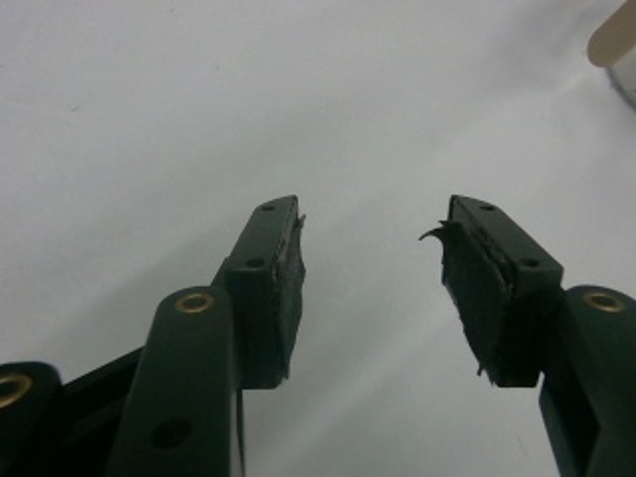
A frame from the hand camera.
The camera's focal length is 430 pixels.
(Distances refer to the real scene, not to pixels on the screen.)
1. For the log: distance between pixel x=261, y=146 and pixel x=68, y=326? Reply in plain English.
Just about 92 millimeters.
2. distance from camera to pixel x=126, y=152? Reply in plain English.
I'd say 164 millimeters.
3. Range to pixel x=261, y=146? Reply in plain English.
Looks like 173 millimeters.
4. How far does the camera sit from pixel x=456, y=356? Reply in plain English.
I'd say 155 millimeters.
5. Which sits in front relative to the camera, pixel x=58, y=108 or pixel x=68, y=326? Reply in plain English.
Pixel x=68, y=326 is closer to the camera.
